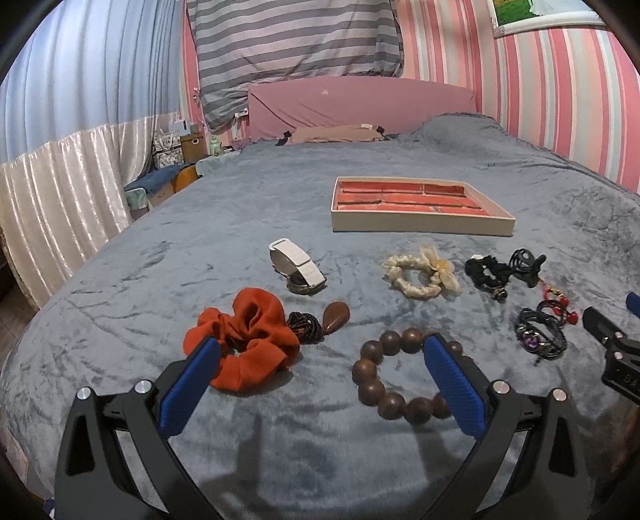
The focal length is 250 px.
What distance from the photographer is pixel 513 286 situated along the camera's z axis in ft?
0.81

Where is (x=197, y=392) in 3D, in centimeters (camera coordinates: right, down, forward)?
(-4.9, 5.2, 7.9)

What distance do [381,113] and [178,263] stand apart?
1948 mm

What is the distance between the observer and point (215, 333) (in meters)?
0.18

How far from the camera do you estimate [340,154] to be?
1.05 meters

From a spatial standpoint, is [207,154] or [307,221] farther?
[207,154]

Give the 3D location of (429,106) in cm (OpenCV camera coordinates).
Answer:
(89.7, -129.7, 161.0)

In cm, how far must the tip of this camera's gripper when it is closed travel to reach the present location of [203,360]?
6.5

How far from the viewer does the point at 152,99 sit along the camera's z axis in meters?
1.37

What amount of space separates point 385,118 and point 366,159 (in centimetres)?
114.6

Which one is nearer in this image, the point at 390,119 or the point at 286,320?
the point at 286,320

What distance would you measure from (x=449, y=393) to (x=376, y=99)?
6.979 ft

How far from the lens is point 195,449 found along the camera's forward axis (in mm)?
122

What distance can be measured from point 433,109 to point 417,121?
20.0cm

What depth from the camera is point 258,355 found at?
6.42 inches

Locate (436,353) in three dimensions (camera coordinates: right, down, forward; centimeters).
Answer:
(5.1, 4.0, 9.6)

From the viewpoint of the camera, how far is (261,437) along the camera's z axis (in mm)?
136

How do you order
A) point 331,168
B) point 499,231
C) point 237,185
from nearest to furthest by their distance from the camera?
point 499,231 → point 237,185 → point 331,168

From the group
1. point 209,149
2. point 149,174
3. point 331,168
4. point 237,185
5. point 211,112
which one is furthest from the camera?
point 209,149

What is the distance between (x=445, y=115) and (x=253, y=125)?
158.0 cm

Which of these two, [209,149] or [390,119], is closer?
[390,119]

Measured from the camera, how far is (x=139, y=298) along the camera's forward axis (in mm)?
272

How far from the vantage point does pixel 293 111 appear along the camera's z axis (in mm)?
1739

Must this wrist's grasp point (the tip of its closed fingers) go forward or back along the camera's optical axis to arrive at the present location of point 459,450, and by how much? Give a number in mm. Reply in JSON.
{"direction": "back", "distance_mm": 23}

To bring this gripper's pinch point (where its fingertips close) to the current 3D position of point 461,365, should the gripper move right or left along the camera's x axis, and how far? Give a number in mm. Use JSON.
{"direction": "right", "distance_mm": 54}

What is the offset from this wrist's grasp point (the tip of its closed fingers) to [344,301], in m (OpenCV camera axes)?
(0.025, 0.007, 0.126)

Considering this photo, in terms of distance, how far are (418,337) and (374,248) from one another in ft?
0.55
